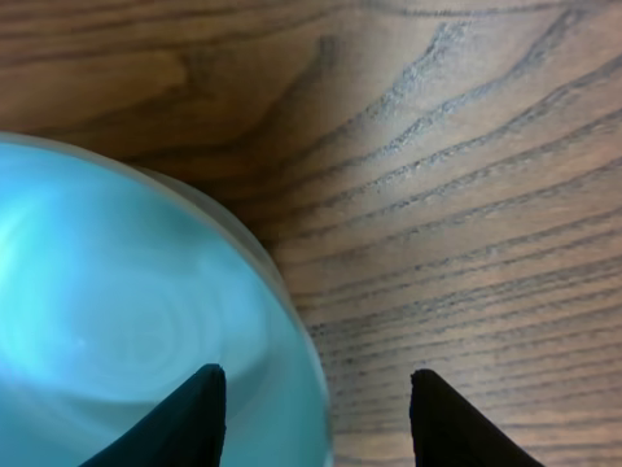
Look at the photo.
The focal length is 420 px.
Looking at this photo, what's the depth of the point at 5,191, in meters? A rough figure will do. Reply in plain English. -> The depth of the point at 5,191 is 0.12 meters.
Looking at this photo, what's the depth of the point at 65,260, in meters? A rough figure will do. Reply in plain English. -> The depth of the point at 65,260 is 0.12 meters.
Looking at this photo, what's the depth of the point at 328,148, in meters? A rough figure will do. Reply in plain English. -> The depth of the point at 328,148 is 0.11 meters.
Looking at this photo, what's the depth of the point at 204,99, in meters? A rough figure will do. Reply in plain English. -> The depth of the point at 204,99 is 0.11 meters.
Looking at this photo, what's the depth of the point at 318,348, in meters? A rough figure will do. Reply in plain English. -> The depth of the point at 318,348 is 0.13 meters.
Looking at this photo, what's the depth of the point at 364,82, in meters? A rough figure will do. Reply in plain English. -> The depth of the point at 364,82 is 0.11 meters.
